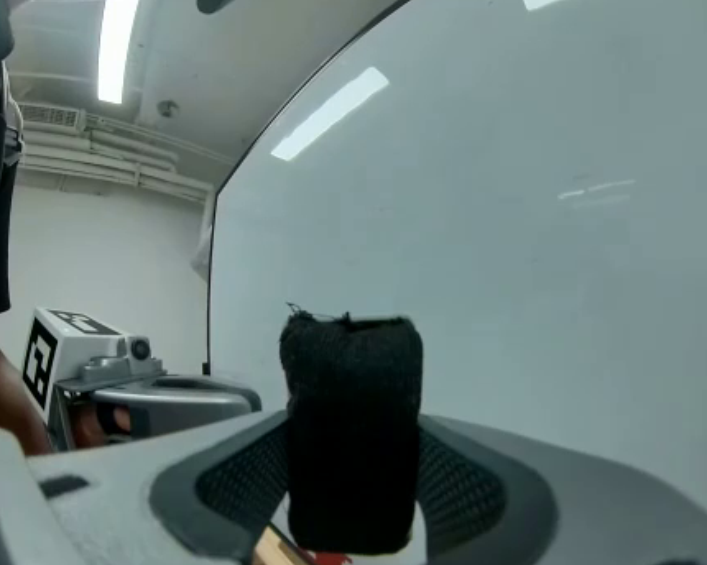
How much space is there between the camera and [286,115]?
0.48m

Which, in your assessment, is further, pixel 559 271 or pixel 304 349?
pixel 559 271

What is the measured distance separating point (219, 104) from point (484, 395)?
272.7 cm

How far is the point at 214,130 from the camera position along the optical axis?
6.919 ft

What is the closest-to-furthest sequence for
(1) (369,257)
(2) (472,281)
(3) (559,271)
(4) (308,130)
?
(3) (559,271)
(2) (472,281)
(1) (369,257)
(4) (308,130)

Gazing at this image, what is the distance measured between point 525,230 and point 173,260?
2777 millimetres

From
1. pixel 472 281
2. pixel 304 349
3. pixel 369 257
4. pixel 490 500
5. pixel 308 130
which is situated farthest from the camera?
pixel 308 130

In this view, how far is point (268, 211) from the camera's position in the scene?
46.6 centimetres

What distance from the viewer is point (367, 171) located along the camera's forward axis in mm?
286

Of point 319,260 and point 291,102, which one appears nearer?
point 319,260

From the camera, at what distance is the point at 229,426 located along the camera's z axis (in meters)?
0.07

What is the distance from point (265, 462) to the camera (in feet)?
0.24

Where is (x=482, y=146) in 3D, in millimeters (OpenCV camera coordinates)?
(113, -121, 189)

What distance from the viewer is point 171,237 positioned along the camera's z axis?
7.196 feet

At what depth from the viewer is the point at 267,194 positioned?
48.3 centimetres

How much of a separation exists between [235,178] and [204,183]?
226.8 centimetres

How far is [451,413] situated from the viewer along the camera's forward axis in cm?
18.4

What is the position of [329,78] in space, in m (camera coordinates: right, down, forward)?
(-0.046, -0.377, 0.385)

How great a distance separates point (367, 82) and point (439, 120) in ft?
0.54

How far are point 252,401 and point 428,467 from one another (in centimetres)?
10.5

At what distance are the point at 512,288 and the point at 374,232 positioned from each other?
15.3 centimetres

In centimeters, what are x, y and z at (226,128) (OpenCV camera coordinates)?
(-127.6, -154.3, 212.8)

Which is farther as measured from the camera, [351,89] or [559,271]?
[351,89]
